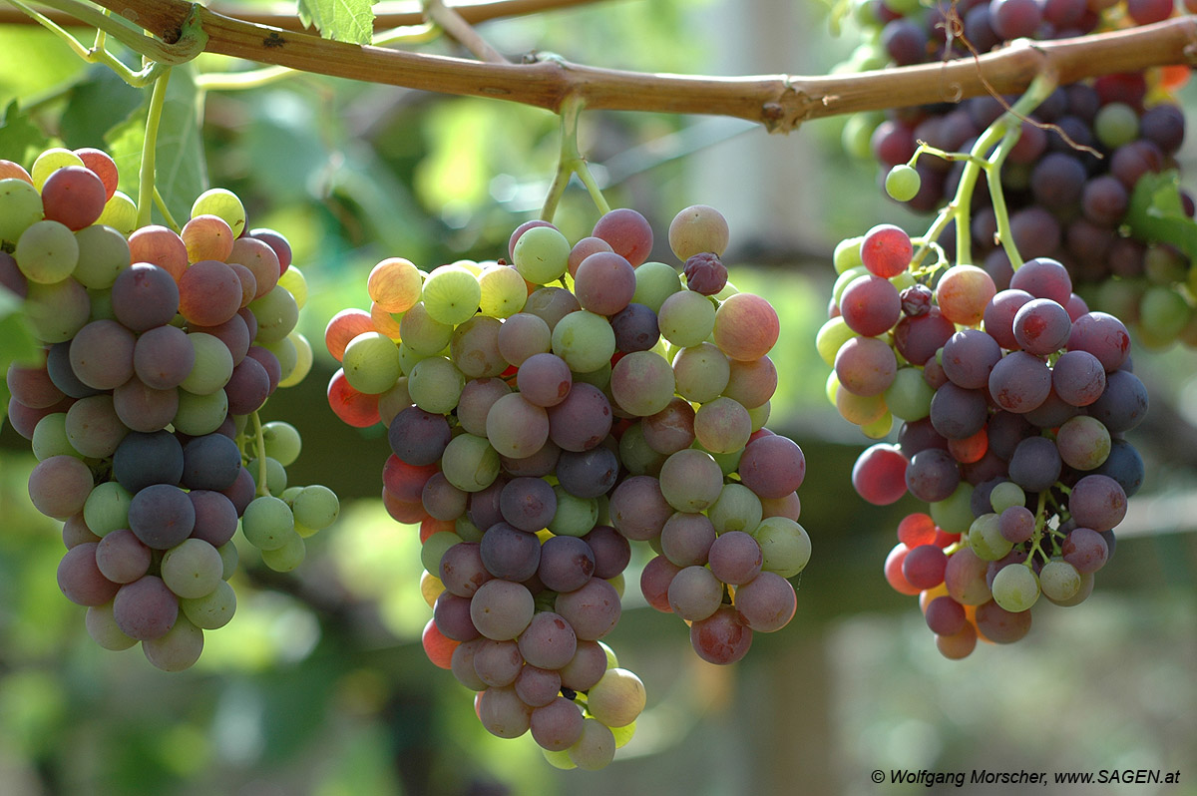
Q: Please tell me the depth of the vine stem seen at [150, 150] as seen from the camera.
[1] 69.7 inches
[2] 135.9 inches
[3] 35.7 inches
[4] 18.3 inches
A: [4]
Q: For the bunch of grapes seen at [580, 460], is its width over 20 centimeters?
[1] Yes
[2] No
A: [2]
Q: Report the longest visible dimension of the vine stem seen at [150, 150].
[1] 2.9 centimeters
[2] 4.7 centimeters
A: [2]
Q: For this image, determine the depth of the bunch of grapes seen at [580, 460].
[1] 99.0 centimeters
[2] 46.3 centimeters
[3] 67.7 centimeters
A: [2]
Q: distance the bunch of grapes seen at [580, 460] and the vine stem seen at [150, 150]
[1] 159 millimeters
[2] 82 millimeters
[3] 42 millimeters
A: [1]
